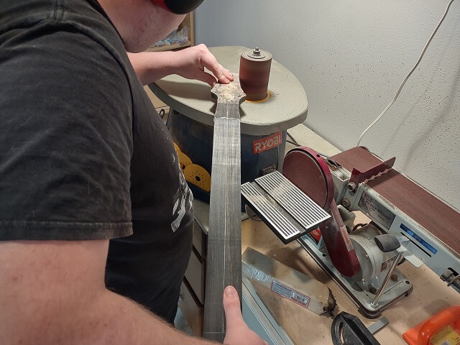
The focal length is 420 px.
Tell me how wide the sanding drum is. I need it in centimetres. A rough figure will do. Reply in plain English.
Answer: Roughly 7 cm.
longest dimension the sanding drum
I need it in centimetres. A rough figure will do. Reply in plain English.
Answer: That's around 12 cm.
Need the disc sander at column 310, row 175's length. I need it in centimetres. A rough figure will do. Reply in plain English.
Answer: It comes to about 14 cm.
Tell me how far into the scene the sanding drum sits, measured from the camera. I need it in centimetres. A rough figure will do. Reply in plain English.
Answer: Somewhere near 98 cm.
